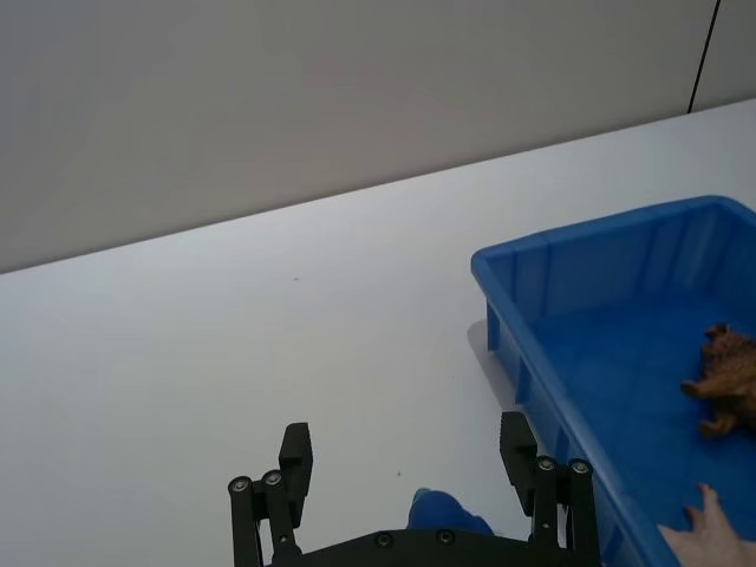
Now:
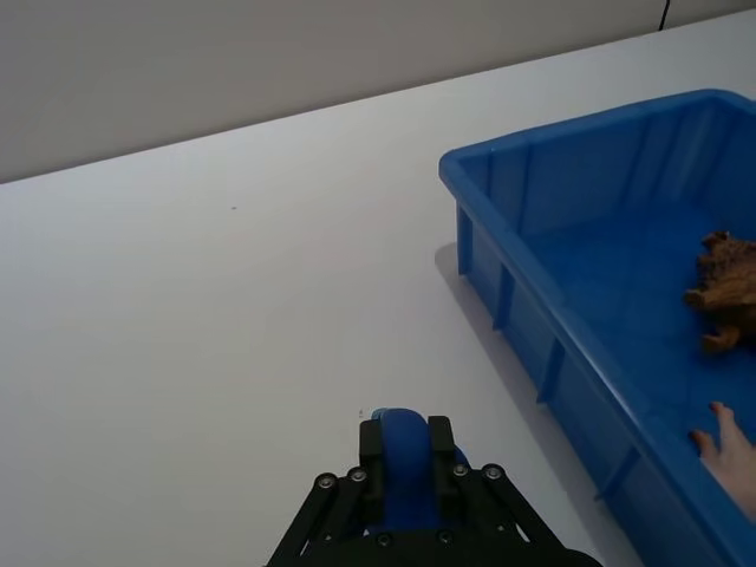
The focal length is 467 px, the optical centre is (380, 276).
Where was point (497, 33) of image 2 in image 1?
[532, 120]
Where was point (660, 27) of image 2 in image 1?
[689, 110]
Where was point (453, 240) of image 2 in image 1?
[483, 318]
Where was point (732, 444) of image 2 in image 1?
[713, 522]
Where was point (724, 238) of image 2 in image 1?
[724, 331]
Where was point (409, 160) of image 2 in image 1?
[448, 239]
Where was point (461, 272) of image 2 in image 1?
[490, 348]
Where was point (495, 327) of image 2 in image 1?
[517, 401]
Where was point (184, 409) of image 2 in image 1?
[253, 457]
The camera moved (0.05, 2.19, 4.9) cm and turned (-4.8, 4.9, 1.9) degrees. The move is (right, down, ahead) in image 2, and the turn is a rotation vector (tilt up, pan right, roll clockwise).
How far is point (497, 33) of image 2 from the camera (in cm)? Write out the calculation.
Match in image 1: (532, 120)
Lens distortion: small
Without the rotation = (532, 120) rotated by (4.8, -4.9, -1.9) degrees = (487, 75)
Disparity in y = 75 - 33 = 42 px
Pixels from centre = 75 - 276 = -201 px
Depth = (focal length * move down - pixels from centre * move ahead) / disparity = (467 * 2.19 - (-201) * 4.9) / 42 = (1022.73 - (-984.9)) / 42 = 2007.63 / 42 = 47.8 cm
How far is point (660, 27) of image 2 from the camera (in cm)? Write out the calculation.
Match in image 1: (689, 110)
Lens distortion: small
Without the rotation = (689, 110) rotated by (4.8, -4.9, -1.9) degrees = (638, 65)
Disparity in y = 65 - 27 = 38 px
Pixels from centre = 65 - 276 = -211 px
Depth = (focal length * move down - pixels from centre * move ahead) / disparity = (467 * 2.19 - (-211) * 4.9) / 38 = (1022.73 - (-1033.9)) / 38 = 2056.63 / 38 = 54.1 cm
